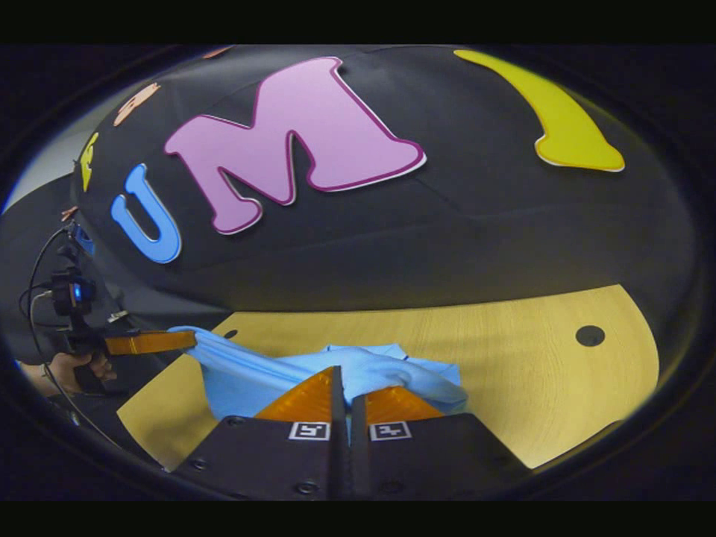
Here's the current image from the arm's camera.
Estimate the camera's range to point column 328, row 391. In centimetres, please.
9.9
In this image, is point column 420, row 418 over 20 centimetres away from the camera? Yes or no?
No.
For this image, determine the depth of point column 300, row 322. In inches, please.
22.4
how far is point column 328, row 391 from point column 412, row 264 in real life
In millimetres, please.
303
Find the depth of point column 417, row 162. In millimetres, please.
248
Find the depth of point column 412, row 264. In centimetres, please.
37.2
